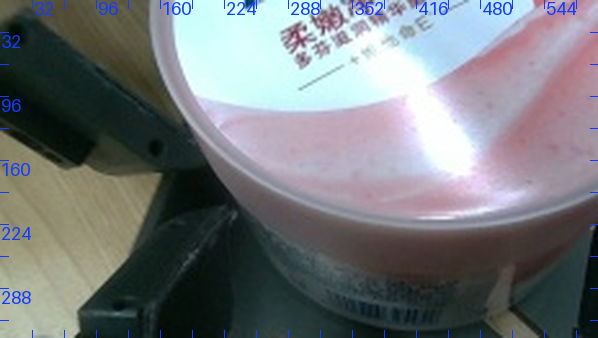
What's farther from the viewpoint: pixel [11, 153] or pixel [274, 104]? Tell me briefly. Given pixel [11, 153] and pixel [274, 104], the farther one from the lens is pixel [11, 153].
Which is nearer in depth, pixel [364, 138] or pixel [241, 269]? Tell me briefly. Pixel [364, 138] and pixel [241, 269] differ in depth, and the closer of them is pixel [364, 138].
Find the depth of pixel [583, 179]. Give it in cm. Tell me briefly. The depth of pixel [583, 179] is 7.8 cm.
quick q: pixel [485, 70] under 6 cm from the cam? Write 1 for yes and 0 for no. 0
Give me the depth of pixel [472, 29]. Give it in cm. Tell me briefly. From where the picture was taken, pixel [472, 29] is about 9.2 cm away.
